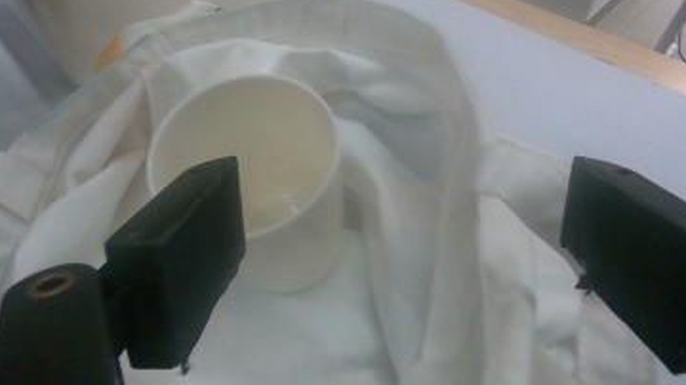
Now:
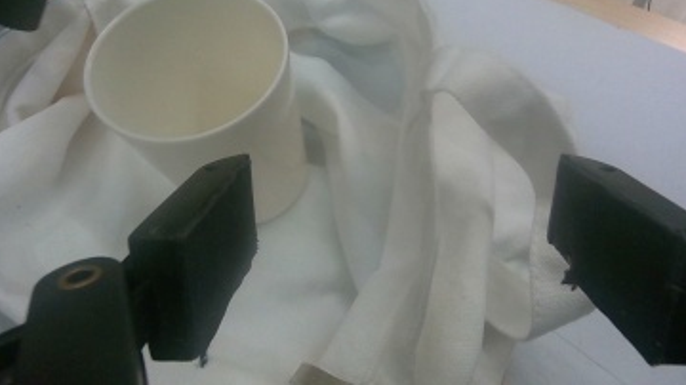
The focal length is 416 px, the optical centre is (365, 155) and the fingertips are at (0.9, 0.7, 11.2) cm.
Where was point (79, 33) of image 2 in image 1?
[133, 101]
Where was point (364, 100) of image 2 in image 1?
[403, 167]
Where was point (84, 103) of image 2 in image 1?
[134, 168]
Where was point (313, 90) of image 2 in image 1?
[355, 161]
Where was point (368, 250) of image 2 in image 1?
[409, 333]
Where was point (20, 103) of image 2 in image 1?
[76, 169]
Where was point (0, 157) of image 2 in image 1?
[58, 223]
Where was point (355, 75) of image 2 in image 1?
[393, 139]
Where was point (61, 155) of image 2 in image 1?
[109, 220]
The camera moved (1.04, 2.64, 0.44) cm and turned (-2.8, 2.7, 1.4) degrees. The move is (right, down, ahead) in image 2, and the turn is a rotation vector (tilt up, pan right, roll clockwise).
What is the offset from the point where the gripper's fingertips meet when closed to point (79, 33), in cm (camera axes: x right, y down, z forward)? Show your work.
Same point in image 1: (133, 101)
Lens distortion: small
Without the rotation = (133, 101) rotated by (2.8, -2.7, -1.4) degrees = (103, 84)
Parallax in y = 84 - 33 = 51 px
Pixels from centre = 84 - 155 = -71 px
Depth = (focal length * move down - pixels from centre * move ahead) / parallax = (416 * 2.64 - (-71) * 0.44) / 51 = (1098.24 - (-31.24)) / 51 = 1129.48 / 51 = 22.1 cm
Right of the camera: about -15.3 cm
Down from the camera: about -6.6 cm
Offset = (right, down, depth) - fingertips = (-15.3, -6.6, 22.1) - (0.9, 0.7, 11.2) = (-16.2, -7.3, 10.9) cm
Between the fingers? no
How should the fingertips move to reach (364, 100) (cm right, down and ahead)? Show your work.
Same point in image 1: (403, 167)
Lens distortion: small
Without the rotation = (403, 167) rotated by (2.8, -2.7, -1.4) degrees = (383, 146)
Parallax in y = 146 - 100 = 46 px
Pixels from centre = 146 - 155 = -9 px
Depth = (focal length * move down - pixels from centre * move ahead) / parallax = (416 * 2.64 - (-9) * 0.44) / 46 = (1098.24 - (-3.96)) / 46 = 1102.2 / 46 = 24.0 cm
Right of the camera = (x - centre x) * depth / focal length = (364 - 365) * 24.0 / 416 = -0.1 cm
Down from the camera = (y - centre y) * depth / focal length = (100 - 155) * 24.0 / 416 = -3.2 cm
Offset = (right, down, depth) - fingertips = (-0.1, -3.2, 24.0) - (0.9, 0.7, 11.2) = (-1.0, -3.9, 12.8) cm
Between the fingers? no
